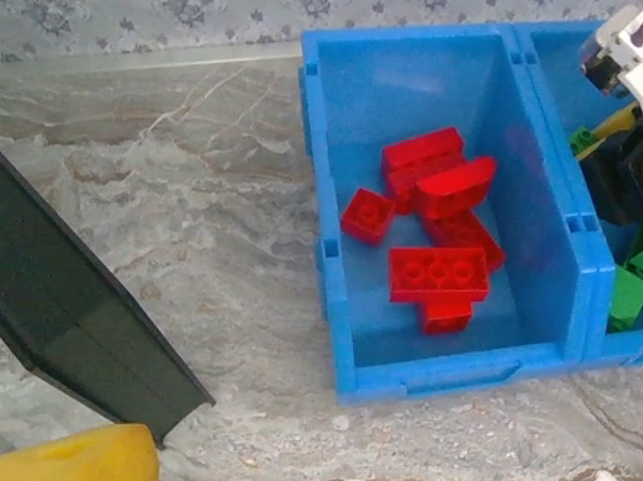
Q: Forward gap along the tool axis between gripper tips and the red legos seen at [439, 251], in centimeters?
A: 27.6 cm
Q: Can you tell how far the black flat strip seen at [50, 299] is from the camera, in centimeters?
A: 22.2 cm
Q: Give me the side offset to the red legos seen at [439, 251], measured from the fingertips. (Unit: centimeters)
A: 1.9 cm right
Q: Tell me which way, left or right, the TCP should go for the black flat strip seen at [50, 299].
A: left
